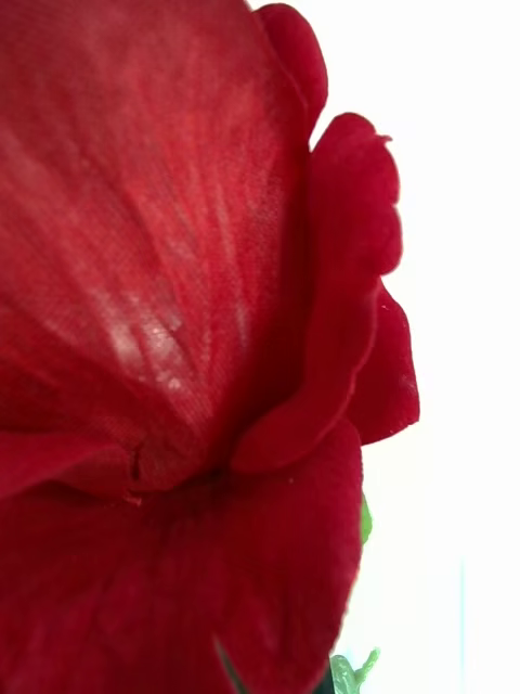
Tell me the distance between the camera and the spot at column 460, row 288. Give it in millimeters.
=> 289
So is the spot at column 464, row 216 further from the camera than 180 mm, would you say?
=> Yes.
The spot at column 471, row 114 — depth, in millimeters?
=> 279
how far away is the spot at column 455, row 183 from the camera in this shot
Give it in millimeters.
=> 280
